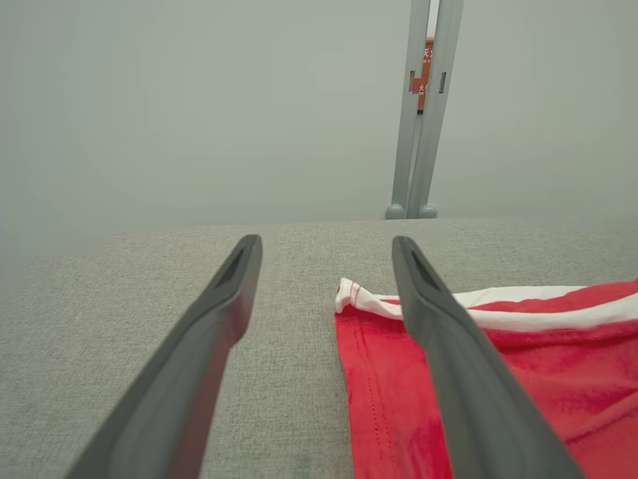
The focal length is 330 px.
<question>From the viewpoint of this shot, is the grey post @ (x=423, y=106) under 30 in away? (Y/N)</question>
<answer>Y</answer>
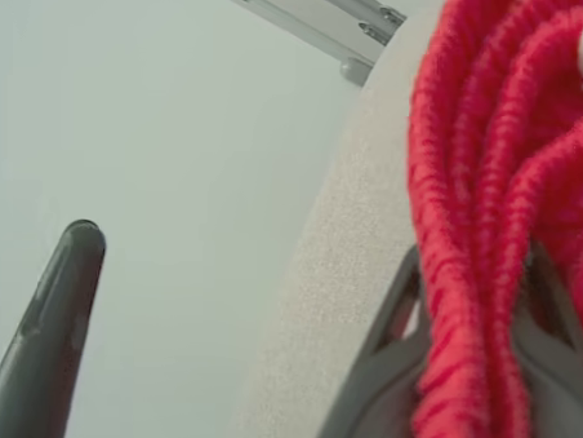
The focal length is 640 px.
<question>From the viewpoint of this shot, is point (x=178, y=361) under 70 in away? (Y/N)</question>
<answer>Y</answer>
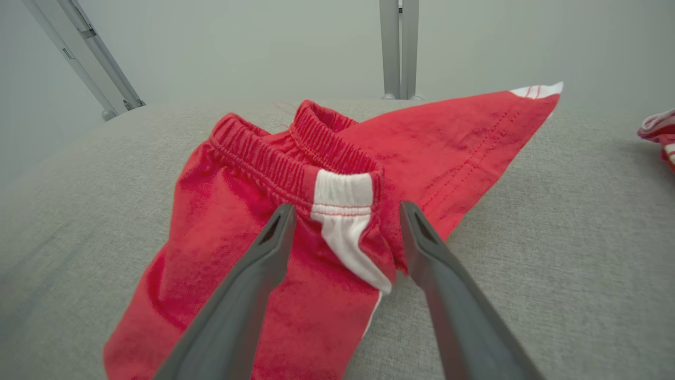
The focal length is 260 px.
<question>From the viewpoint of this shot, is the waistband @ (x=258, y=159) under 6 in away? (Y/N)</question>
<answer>Y</answer>
